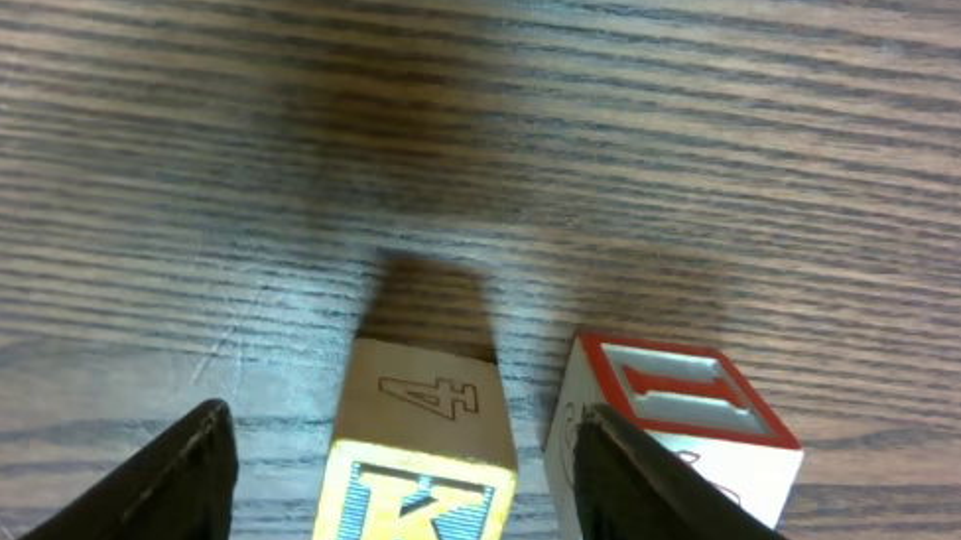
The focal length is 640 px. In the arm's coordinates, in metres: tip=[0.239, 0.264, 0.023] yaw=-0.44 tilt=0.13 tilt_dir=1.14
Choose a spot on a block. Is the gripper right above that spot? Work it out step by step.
Block: at (418, 489)
Spot straight below the gripper: (401, 403)
Error right in the picture ≈ 0.003 m
Error up in the picture ≈ -0.011 m
Picture right, in the arm's axes = (cos(yaw), sin(yaw)) = (cos(-0.44), sin(-0.44)) = (0.905, -0.426)
Picture up, in the arm's axes = (-sin(yaw), cos(yaw)) = (0.426, 0.905)
Move = error right × picture right + error up × picture up = 0.003 × (0.905, -0.426) + (-0.011) × (0.426, 0.905) = (-0.002, -0.011) m
Goal = tip + move = (0.239, 0.264) + (-0.002, -0.011) = (0.237, 0.253) m
Distance to move = √((-0.002)² + (-0.011)²) = 0.011 m
Lined up (within 0.02 m)? 0.011 < 0.02, so yes
